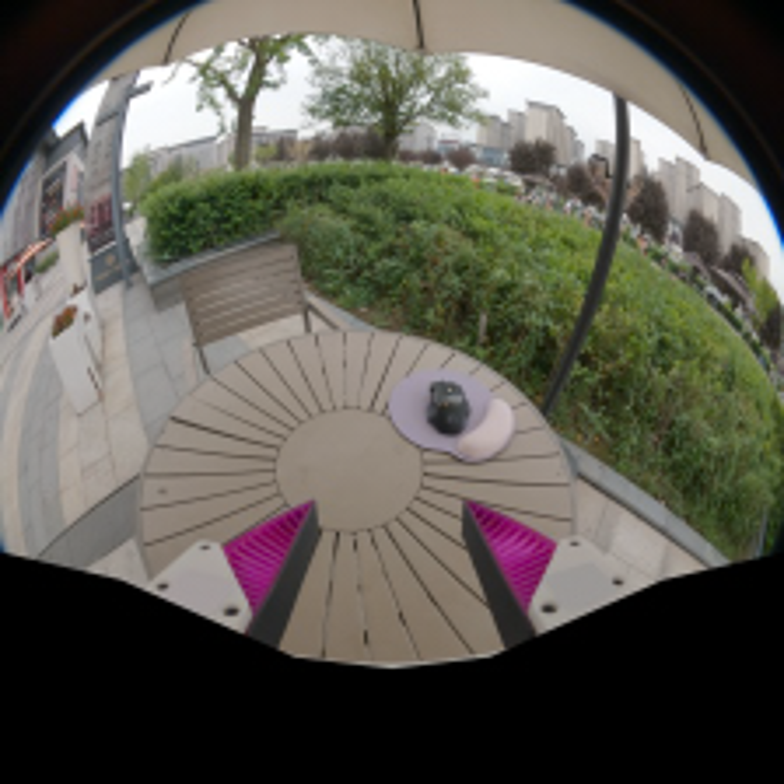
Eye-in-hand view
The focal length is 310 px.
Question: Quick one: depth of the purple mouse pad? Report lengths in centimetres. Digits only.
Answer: 61.4

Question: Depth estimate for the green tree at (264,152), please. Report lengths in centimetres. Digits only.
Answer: 353.9

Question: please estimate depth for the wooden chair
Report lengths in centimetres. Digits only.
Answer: 106.3

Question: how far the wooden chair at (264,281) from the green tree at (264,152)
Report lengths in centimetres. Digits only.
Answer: 463.1

